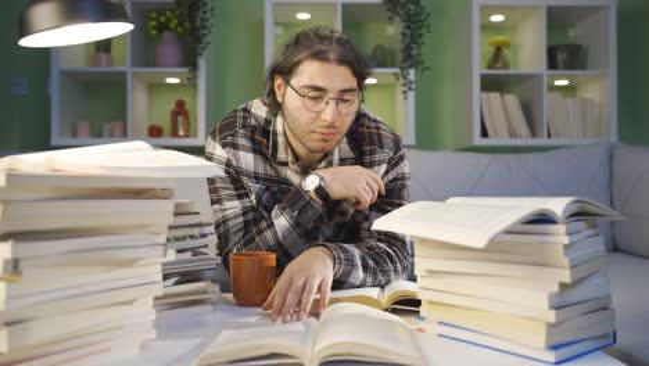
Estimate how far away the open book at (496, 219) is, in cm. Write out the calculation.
Edge pixels: (376, 220), (619, 219)
Real span ≈ 28.8 cm
Span in the image = √((619 − 376)² + (220 − 219)²) = 243 px
Focal length ≈ 620 px
Distance from the camera = focal length × real span / span in the image = 620 × 28.8 / 243 = 73.5 cm
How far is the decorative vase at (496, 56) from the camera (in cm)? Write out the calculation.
Edge pixels: (498, 45), (498, 69)
Real span ≈ 12.1 cm
Span in the image = 69 − 45 = 24 px
Distance from the camera = focal length × real span / span in the image = 620 × 12.1 / 24 = 312.6 cm
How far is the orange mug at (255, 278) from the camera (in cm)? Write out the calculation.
Edge pixels: (252, 251), (252, 306)
Real span ≈ 9.2 cm
Span in the image = 306 − 251 = 55 px
Distance from the camera = focal length × real span / span in the image = 620 × 9.2 / 55 = 103.7 cm
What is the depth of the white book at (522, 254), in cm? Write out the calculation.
Edge pixels: (415, 250), (604, 246)
Real span ≈ 22.4 cm
Span in the image = √((604 − 415)² + (250 − 246)²) = 189 px
Distance from the camera = focal length × real span / span in the image = 620 × 22.4 / 189 = 73.5 cm
